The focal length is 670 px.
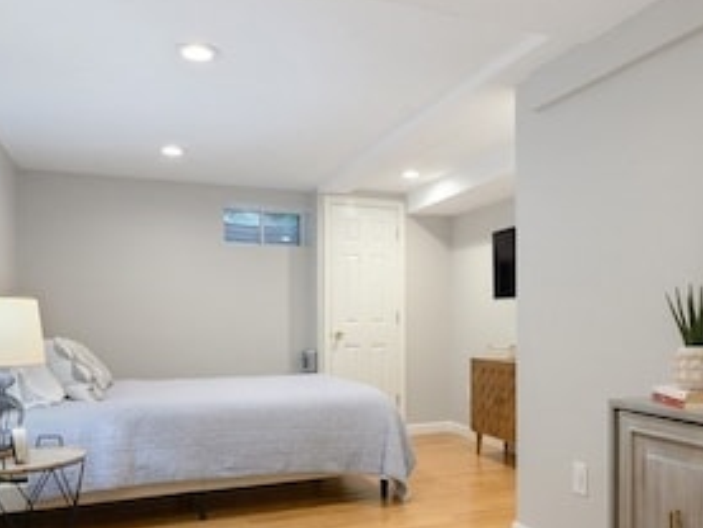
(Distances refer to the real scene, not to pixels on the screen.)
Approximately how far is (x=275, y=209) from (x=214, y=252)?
0.69 metres

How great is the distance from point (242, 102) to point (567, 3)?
205cm

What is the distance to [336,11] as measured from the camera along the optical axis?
9.10 feet

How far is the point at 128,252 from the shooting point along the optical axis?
5869 millimetres

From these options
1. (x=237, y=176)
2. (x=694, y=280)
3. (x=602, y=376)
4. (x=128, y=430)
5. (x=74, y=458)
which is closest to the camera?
(x=694, y=280)

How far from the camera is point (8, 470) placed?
9.18 ft

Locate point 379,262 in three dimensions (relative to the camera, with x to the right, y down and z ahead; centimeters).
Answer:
(30, 1, 622)

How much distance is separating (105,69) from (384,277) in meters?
3.33

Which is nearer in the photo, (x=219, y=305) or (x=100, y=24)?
(x=100, y=24)

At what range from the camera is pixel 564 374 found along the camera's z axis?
110 inches

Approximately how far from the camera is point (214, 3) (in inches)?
108

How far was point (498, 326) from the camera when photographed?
18.9 ft

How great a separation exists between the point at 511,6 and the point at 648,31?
1.63 feet

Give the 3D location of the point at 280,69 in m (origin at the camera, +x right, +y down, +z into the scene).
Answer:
(-0.32, -0.93, 3.40)

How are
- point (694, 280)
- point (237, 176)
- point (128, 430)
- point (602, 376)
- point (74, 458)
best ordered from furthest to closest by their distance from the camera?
point (237, 176), point (128, 430), point (74, 458), point (602, 376), point (694, 280)

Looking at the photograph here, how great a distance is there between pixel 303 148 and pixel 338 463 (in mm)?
2235

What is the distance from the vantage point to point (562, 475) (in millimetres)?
2772

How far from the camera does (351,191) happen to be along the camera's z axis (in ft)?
20.1

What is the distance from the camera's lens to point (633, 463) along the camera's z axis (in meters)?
1.84

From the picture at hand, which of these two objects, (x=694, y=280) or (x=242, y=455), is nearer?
(x=694, y=280)

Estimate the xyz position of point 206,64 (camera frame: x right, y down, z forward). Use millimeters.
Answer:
(-658, -926, 3356)

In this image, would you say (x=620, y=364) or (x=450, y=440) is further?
(x=450, y=440)

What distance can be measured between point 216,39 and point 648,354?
87.7 inches
